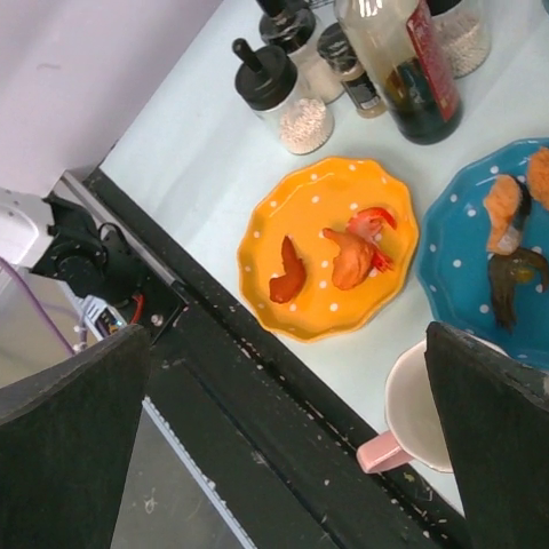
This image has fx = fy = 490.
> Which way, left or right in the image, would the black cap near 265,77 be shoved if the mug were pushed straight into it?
Left.
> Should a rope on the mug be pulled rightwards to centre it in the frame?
No.
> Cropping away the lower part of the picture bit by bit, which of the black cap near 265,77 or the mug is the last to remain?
The black cap.
